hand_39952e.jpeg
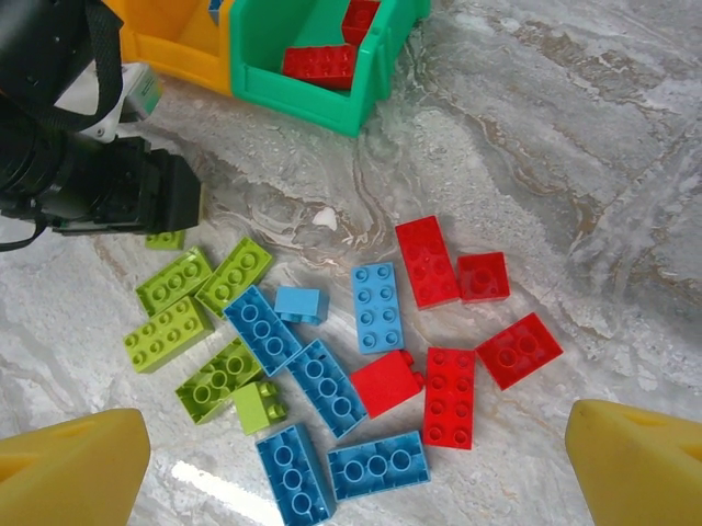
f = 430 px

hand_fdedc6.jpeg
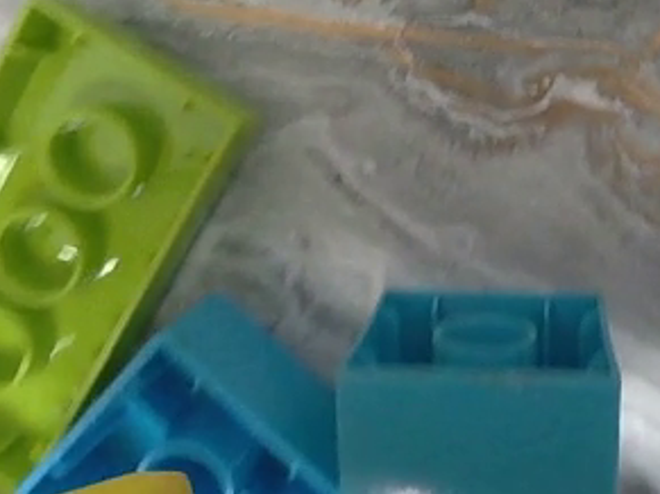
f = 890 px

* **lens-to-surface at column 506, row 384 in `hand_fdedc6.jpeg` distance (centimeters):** 9.7
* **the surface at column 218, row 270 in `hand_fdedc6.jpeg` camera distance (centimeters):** 13.6
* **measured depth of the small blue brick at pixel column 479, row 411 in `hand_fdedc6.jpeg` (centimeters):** 9.9
